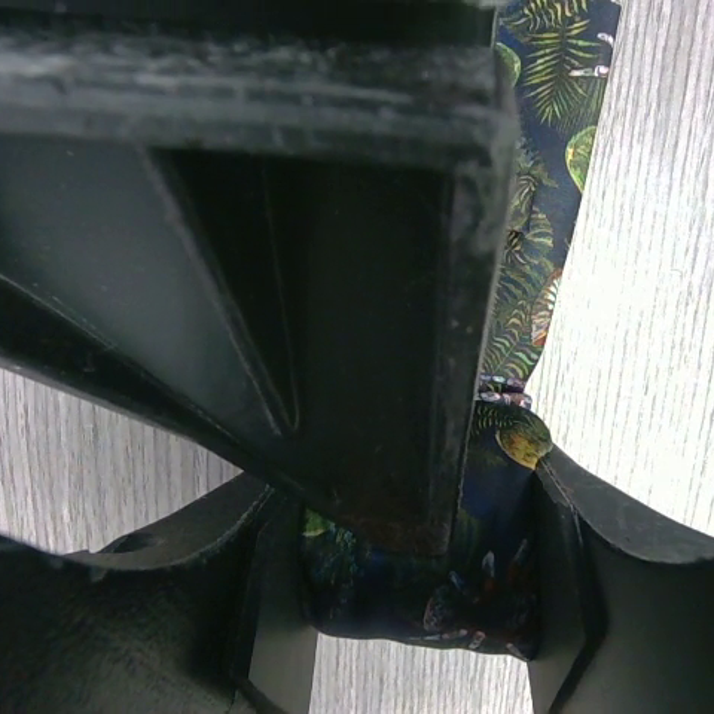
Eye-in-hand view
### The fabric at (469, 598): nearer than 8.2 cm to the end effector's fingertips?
Yes.

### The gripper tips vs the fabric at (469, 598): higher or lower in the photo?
Higher.

